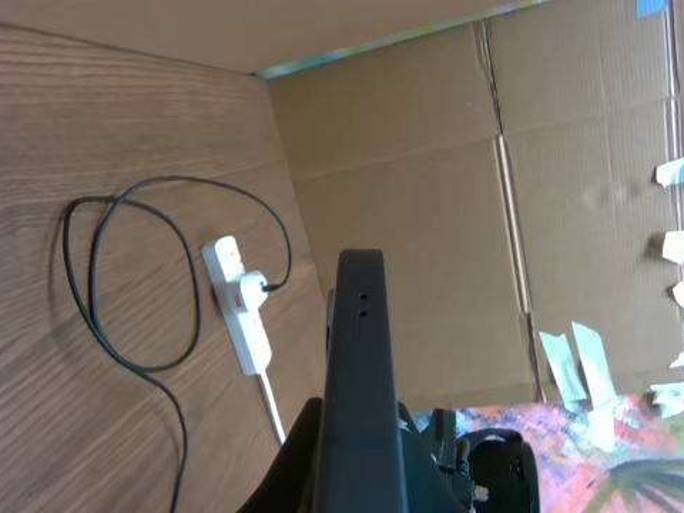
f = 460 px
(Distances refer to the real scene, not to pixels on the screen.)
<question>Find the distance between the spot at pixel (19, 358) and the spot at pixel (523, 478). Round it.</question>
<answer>39 cm</answer>
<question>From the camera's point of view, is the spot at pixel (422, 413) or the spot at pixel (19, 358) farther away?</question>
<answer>I'd go with the spot at pixel (422, 413).</answer>
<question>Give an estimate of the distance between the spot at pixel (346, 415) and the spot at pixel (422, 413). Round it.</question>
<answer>Straight line: 112 cm.</answer>
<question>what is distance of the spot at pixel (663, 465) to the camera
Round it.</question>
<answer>Around 102 cm.</answer>
